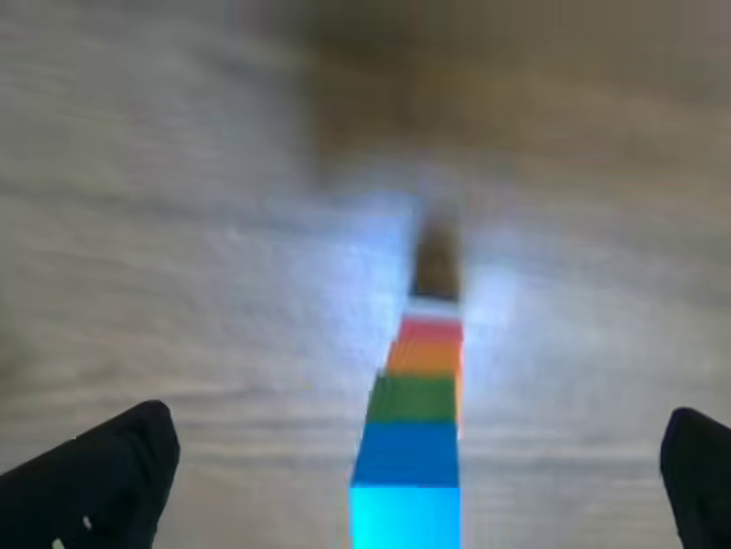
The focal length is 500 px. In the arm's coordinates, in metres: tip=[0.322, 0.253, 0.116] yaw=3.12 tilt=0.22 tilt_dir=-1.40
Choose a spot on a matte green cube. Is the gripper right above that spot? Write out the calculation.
Matte green cube: at (408, 398)
Going straight down, the gripper lands at: (432, 266)
Offset right in the picture ≈ -0.005 m
Offset up in the picture ≈ -0.016 m
Picture right, in the arm's axes = (cos(yaw), sin(yaw)) = (cos(3.12), sin(3.12)) = (-1.000, 0.022)
Picture up, in the arm's axes = (-sin(yaw), cos(yaw)) = (-0.022, -1.000)
Move = offset right · picture right + offset up · picture up = -0.005 · (-1.000, 0.022) + (-0.016) · (-0.022, -1.000) = (0.005, 0.016) m
Target = tip + move = (0.322, 0.253) + (0.005, 0.016) = (0.327, 0.269) m
Distance to move = √(0.005² + 0.016²) = 0.017 m
Lined up (within 0.02 m)? 0.017 < 0.02, so yes
